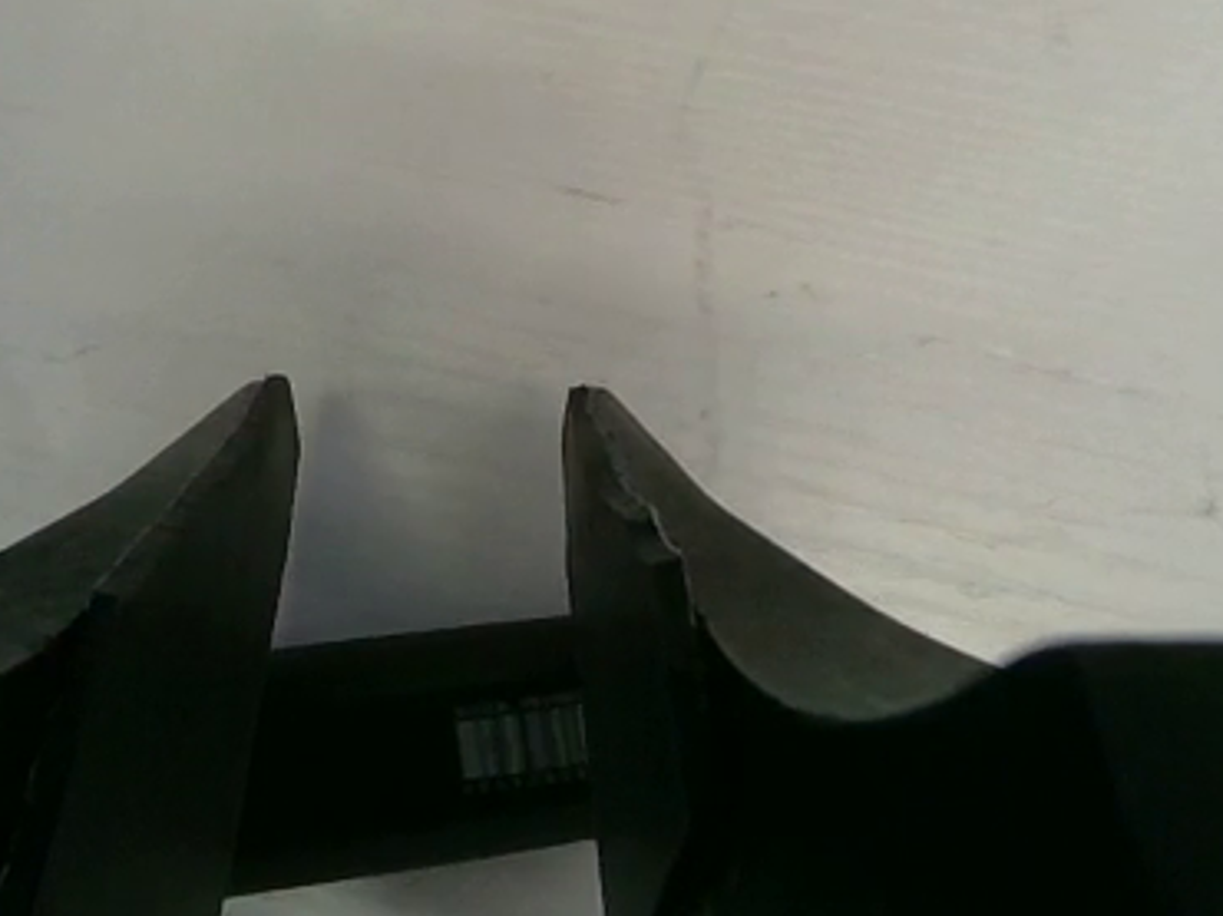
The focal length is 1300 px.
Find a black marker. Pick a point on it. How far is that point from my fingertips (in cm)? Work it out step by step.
Where the fingertips would meet: at (425, 418), depth ≈ 14.9 cm
Black marker: at (414, 735), depth ≈ 15.0 cm
Forward = object depth - fingertip depth = 15.0 - 14.9 = 0.1 cm
Right of the fingertips ≈ -0.1 cm
Down from the fingertips ≈ 3.7 cm
Distance = sqrt(forward^2 + right^2 + down^2) = sqrt(0.1^2 + (-0.1)^2 + 3.7^2) = 3.7 cm
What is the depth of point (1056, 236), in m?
0.171
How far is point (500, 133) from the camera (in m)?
0.178
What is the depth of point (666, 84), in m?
0.178
